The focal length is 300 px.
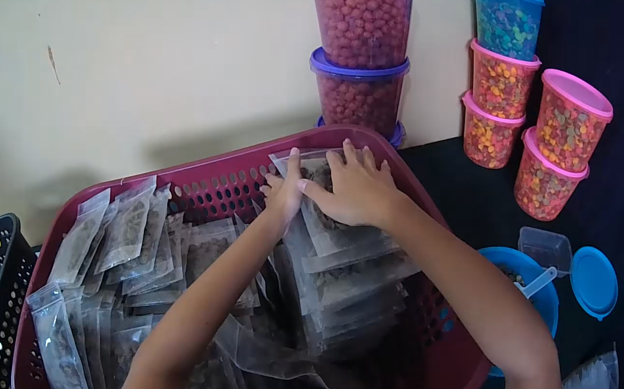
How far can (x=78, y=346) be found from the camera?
24.0 cm

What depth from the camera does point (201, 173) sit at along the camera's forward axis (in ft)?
1.50

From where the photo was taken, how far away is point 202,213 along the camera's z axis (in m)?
0.50

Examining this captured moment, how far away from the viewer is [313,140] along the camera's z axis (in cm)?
46.0

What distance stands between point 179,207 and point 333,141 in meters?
0.29

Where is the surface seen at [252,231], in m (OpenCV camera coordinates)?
(-0.063, 0.040, 0.307)

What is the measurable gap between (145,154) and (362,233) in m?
0.72

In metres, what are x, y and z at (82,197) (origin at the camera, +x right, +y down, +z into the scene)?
(-0.385, 0.002, 0.389)

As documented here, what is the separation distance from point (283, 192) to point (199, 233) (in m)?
0.22

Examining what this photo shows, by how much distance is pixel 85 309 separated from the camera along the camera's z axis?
28.7 cm

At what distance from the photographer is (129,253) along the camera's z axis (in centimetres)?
31.8

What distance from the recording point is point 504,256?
15.79 inches

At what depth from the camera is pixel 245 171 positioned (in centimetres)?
47.6

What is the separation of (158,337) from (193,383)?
120mm

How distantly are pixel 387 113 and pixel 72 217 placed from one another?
0.63 metres

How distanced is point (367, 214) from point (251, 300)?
0.24m

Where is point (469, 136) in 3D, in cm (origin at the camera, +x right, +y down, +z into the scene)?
(48.2, -17.7, 79.5)

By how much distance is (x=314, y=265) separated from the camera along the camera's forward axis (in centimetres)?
30.6
